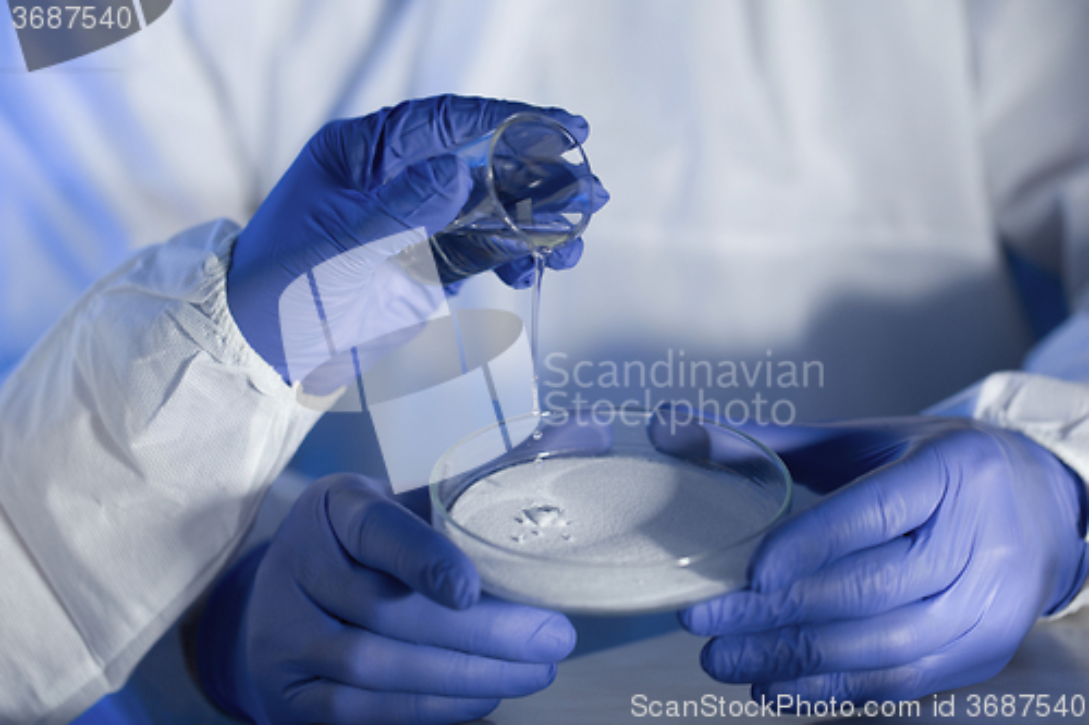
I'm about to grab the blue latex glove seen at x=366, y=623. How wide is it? 0.080 m
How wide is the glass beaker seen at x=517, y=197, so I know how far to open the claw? 0.050 m
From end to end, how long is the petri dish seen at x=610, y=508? 0.119 m
